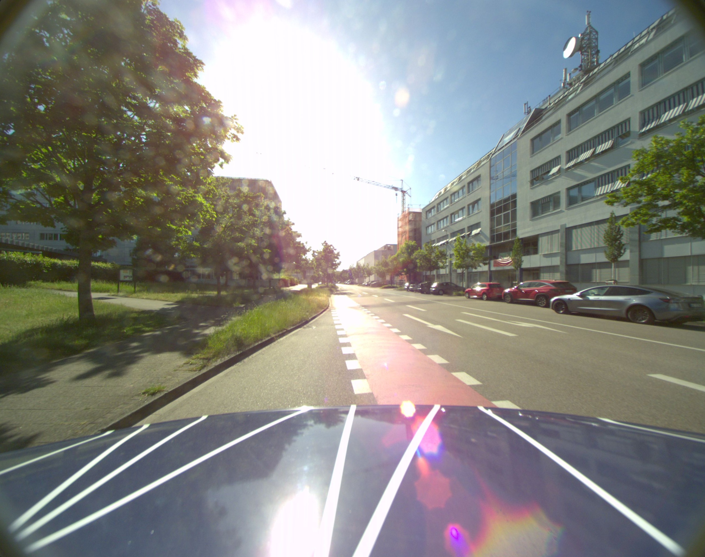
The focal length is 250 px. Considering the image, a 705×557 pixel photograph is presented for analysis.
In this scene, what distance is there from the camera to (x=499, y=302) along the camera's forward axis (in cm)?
1914

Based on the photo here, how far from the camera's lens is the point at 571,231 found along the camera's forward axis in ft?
75.9

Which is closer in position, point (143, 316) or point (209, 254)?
point (143, 316)

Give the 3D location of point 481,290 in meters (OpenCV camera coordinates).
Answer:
(10.59, 0.74, 20.55)

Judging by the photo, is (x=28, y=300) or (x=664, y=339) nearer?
(x=664, y=339)

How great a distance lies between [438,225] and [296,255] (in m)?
30.4

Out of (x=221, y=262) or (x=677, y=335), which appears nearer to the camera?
(x=677, y=335)

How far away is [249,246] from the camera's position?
13.9 meters

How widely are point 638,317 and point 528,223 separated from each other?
22.3 meters

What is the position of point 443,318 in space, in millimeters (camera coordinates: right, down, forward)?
(3992, 1638, 11076)

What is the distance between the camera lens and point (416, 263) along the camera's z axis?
1560 inches

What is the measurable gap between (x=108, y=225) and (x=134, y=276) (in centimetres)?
1098

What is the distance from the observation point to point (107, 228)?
749 centimetres

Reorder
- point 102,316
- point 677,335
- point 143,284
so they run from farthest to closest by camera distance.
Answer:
point 143,284
point 102,316
point 677,335

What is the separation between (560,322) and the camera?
987 cm

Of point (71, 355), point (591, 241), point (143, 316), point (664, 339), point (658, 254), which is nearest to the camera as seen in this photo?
point (71, 355)

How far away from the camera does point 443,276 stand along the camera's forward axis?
48.8m

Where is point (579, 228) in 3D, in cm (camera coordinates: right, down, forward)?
(2037, -475, 2239)

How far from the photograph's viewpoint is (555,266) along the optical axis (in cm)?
2491

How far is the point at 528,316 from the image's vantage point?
1148cm

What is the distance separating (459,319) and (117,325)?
12.2m

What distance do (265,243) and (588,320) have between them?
23.2 metres

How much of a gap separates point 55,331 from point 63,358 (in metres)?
2.81
